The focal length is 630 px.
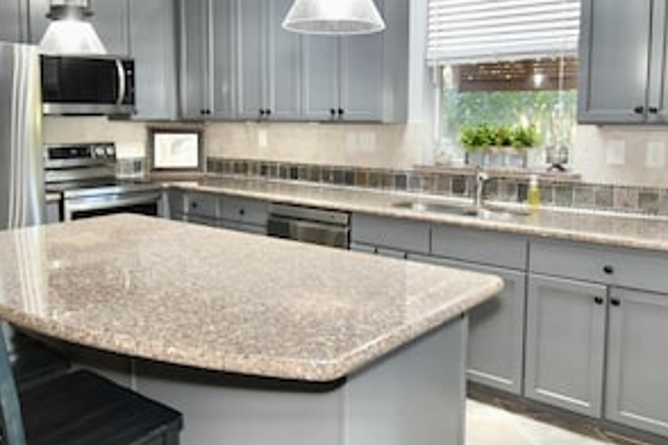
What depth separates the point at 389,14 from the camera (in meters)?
3.54

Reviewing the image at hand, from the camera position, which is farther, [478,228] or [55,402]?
[478,228]

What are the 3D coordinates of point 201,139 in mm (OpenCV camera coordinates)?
(-1080, -675, 4889)

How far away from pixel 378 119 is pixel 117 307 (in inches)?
96.7

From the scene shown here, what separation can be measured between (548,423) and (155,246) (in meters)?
1.94

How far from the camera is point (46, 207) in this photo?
11.4ft

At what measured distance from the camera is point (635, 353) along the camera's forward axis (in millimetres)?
2699

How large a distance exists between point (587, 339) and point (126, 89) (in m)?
3.05

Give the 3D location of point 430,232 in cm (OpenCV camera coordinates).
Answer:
(45, 3, 309)

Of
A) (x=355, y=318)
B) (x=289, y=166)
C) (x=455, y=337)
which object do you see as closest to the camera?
(x=355, y=318)

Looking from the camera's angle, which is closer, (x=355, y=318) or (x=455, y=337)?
(x=355, y=318)

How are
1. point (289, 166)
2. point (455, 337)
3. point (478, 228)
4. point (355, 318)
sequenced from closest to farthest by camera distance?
point (355, 318)
point (455, 337)
point (478, 228)
point (289, 166)

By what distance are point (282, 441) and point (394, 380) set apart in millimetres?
303

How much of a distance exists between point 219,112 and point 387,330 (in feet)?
11.0

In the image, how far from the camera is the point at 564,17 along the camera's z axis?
10.6 feet

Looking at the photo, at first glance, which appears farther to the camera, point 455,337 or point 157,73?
point 157,73

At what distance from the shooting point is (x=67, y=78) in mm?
3737

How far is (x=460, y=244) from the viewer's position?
118 inches

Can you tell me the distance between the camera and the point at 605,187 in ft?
10.4

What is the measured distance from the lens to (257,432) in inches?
62.2

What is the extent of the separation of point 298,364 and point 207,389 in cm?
57

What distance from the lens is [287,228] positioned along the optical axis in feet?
11.9

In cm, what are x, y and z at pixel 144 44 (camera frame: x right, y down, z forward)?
(-141, -132, 439)
